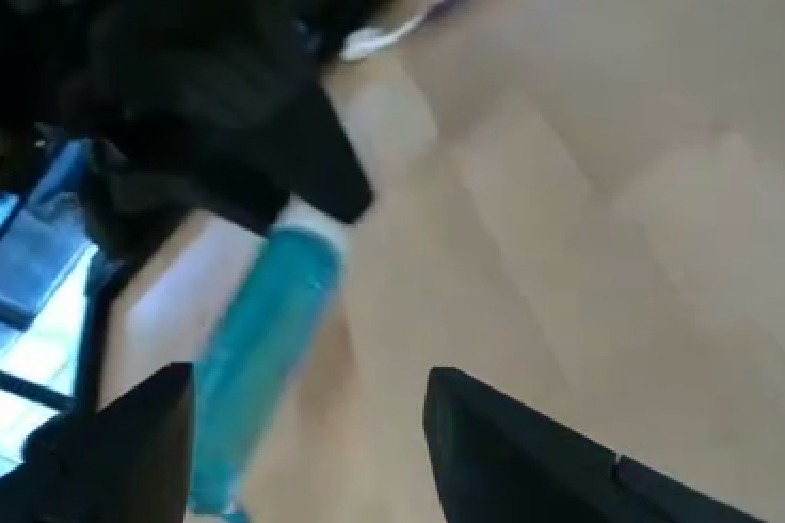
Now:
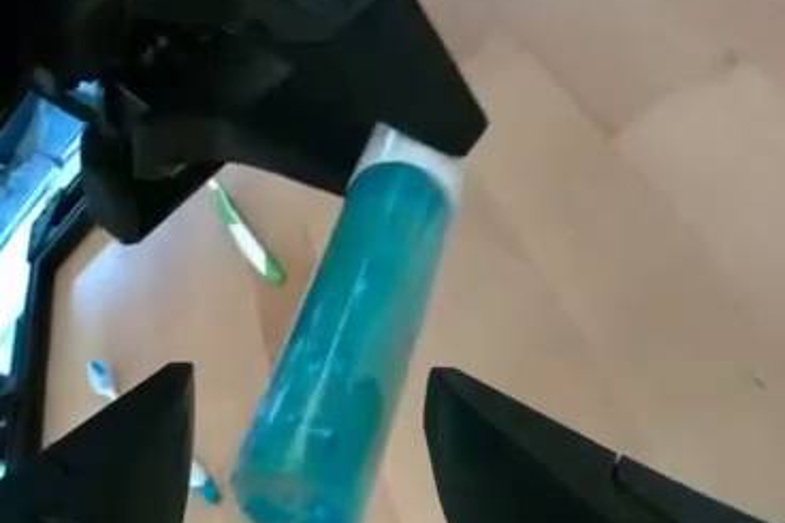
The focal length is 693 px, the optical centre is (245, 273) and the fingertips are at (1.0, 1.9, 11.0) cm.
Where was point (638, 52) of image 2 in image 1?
[634, 115]
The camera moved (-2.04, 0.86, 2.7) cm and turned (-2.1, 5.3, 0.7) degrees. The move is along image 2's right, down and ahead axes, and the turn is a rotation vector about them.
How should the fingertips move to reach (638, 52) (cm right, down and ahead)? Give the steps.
In image 1: (634, 115)
Lens distortion: small
With the camera's turn undone = (634, 115) rotated by (2.1, -5.3, -0.7) degrees = (555, 92)
Parallax in x = 555 - 638 = -83 px
Pixels from centre = 555 - 245 = 310 px
Depth = (focal length * move right - pixels from centre * move ahead) / parallax = (693 * (-2.04) - 310 * 2.7) / (-83) = (-1413.72 - 837) / (-83) = -2250.72 / (-83) = 27.1 cm
Right of the camera ~ 15.6 cm
Down from the camera ~ -8.8 cm
Offset = (right, down, depth) - fingertips = (15.6, -8.8, 27.1) - (1.0, 1.9, 11.0) = (14.6, -10.7, 16.1) cm
Between the fingers? no
